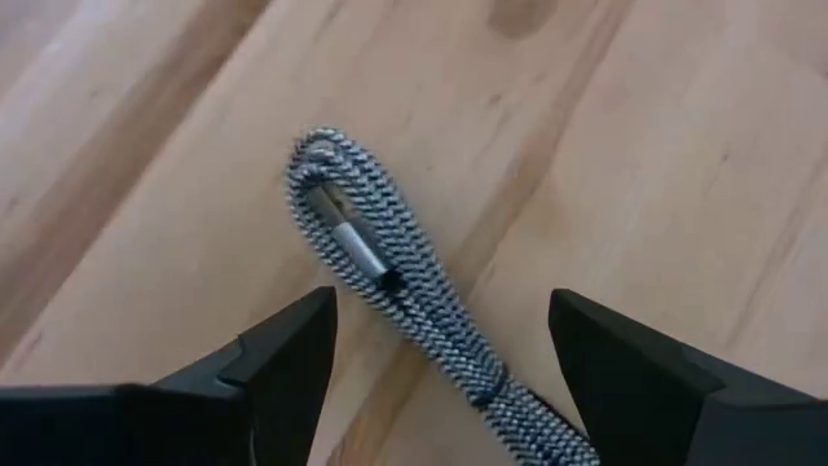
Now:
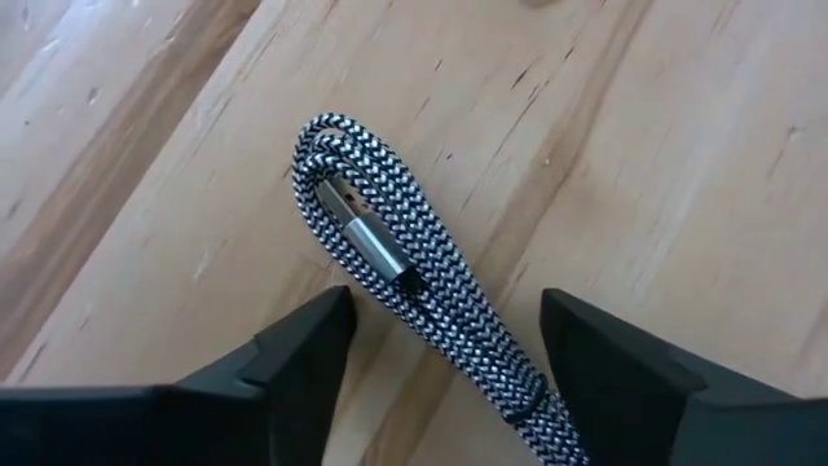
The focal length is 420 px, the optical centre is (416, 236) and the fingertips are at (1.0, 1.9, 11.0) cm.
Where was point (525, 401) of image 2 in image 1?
[489, 388]
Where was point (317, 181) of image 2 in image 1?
[310, 187]
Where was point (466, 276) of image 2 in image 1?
[441, 277]
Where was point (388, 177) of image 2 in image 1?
[375, 187]
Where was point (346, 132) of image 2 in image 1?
[338, 145]
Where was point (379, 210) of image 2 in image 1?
[366, 216]
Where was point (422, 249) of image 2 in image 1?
[403, 251]
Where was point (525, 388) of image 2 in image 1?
[490, 376]
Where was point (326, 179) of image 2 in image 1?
[319, 186]
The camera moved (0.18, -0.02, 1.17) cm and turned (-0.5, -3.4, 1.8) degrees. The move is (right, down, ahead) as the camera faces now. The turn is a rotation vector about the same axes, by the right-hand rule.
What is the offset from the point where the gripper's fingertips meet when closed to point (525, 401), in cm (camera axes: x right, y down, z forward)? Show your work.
Match in image 1: (489, 388)
Lens distortion: small
With the camera's turn undone = (489, 388) rotated by (0.5, 3.4, -1.8) degrees = (519, 383)
Shift in y = 383 - 401 = -18 px
Pixels from centre = 383 - 236 = 147 px
Depth = (focal length * move down - pixels from centre * move ahead) / shift = (420 * (-0.02) - 147 * 1.17) / (-18) = (-8.4 - 171.99) / (-18) = -180.39 / (-18) = 10.0 cm
Right of the camera = (x - centre x) * depth / focal length = (525 - 416) * 10.0 / 420 = 2.6 cm
Down from the camera = (y - centre y) * depth / focal length = (401 - 236) * 10.0 / 420 = 3.9 cm
From the fingertips = (right, down, depth) - fingertips = (2.6, 3.9, 10.0) - (1.0, 1.9, 11.0) = (1.6, 2.0, -1.0) cm
If I closed now, would that point be between the fingertips? maybe
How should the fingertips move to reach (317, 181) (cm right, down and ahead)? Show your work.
Match in image 1: (310, 187)
Lens distortion: small
With the camera's turn undone = (310, 187) rotated by (0.5, 3.4, -1.8) degrees = (335, 187)
Shift in x = 335 - 317 = 18 px
Pixels from centre = 335 - 416 = -81 px
Depth = (focal length * move right - pixels from centre * move ahead) / shift = (420 * 0.18 - (-81) * 1.17) / 18 = (75.6 - (-94.77)) / 18 = 170.37 / 18 = 9.5 cm
Right of the camera = (x - centre x) * depth / focal length = (317 - 416) * 9.5 / 420 = -2.2 cm
Down from the camera = (y - centre y) * depth / focal length = (181 - 236) * 9.5 / 420 = -1.2 cm
From the fingertips = (right, down, depth) - fingertips = (-2.2, -1.2, 9.5) - (1.0, 1.9, 11.0) = (-3.2, -3.1, -1.5) cm
If I closed now, would that point be between the fingertips? no
